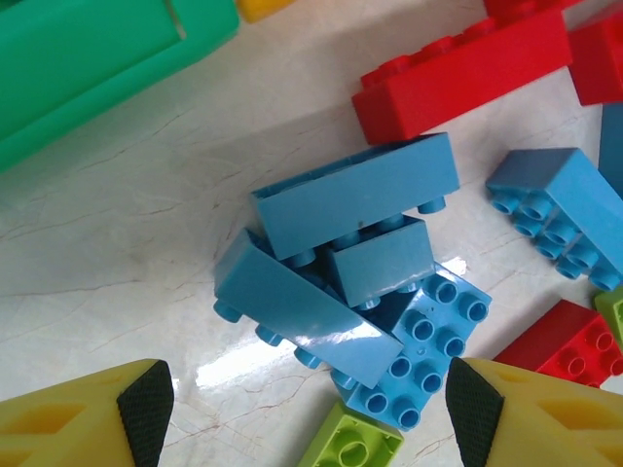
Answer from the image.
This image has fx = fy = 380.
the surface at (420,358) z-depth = 15 centimeters.
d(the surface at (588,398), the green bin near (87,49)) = 12 centimeters.
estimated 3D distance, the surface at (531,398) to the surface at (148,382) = 8 centimeters.
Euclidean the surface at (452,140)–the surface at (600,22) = 6 centimeters.
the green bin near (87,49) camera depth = 9 centimeters.
